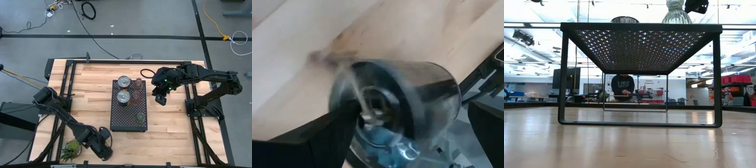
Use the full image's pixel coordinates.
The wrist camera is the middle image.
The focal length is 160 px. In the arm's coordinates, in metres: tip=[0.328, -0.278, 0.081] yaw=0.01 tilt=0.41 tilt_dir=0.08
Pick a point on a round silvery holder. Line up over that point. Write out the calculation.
Round silvery holder: at (394, 109)
Going straight down, the gripper lands at: (414, 109)
Gap right in the image ≈ -0.014 m
Gap up in the image ≈ 0.001 m
Image right, in the arm's axes = (cos(yaw), sin(yaw)) = (cos(0.01), sin(0.01)) = (1.000, 0.010)
Image up, in the arm's axes = (-sin(yaw), cos(yaw)) = (-0.010, 1.000)
Move = gap right × image right + gap up × image up = -0.014 × (1.000, 0.010) + 0.001 × (-0.010, 1.000) = (-0.014, 0.001) m
Target = tip + move = (0.328, -0.278) + (-0.014, 0.001) = (0.314, -0.277) m
Length of the move = √((-0.014)² + 0.001²) = 0.014 m
Already lined up (within 0.02 m)? 0.014 < 0.02, so yes
